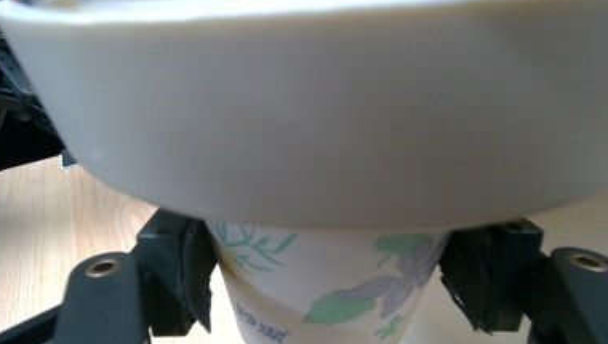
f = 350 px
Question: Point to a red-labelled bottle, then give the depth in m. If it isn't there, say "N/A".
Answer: N/A

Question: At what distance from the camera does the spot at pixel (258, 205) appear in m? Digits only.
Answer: 0.046

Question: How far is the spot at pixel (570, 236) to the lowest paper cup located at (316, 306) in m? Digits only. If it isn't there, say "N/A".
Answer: 0.272

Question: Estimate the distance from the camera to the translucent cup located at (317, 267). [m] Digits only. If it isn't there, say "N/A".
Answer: N/A

